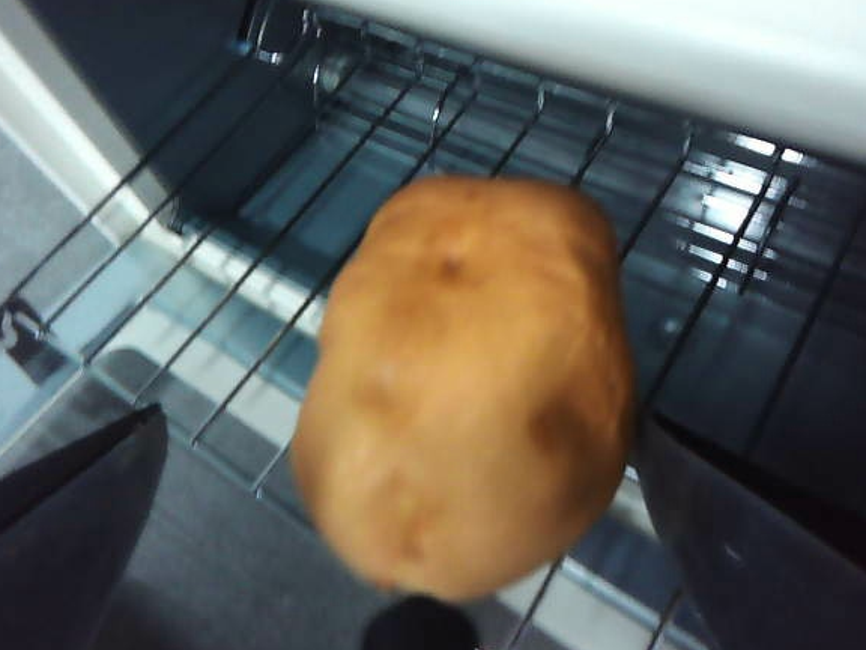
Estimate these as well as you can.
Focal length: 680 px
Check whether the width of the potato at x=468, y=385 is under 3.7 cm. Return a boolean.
false

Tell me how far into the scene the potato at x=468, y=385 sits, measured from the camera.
11.2 cm

